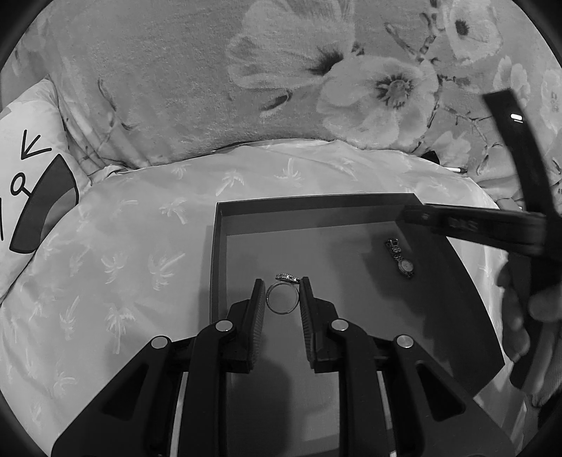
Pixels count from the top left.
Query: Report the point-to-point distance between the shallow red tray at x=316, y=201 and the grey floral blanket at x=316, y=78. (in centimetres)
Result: Roughly 19.7 cm.
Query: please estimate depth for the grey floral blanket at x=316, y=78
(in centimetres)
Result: Roughly 26.1 cm.
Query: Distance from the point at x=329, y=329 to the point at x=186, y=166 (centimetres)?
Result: Roughly 33.6 cm.
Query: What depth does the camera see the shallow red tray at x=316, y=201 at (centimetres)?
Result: Roughly 22.6 cm.
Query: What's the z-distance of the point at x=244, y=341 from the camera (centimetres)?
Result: Roughly 7.3 cm.
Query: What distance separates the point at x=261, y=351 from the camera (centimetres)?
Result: Roughly 15.8 cm.
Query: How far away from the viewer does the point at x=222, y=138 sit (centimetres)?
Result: Roughly 34.5 cm.
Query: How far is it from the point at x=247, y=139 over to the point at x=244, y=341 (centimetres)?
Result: Roughly 34.5 cm.
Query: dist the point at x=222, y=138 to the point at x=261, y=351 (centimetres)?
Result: Roughly 33.0 cm.
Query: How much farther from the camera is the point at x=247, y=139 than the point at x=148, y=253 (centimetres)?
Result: Roughly 13.8 cm.
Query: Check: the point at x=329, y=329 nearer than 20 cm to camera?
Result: Yes.
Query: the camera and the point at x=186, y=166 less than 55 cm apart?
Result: Yes.
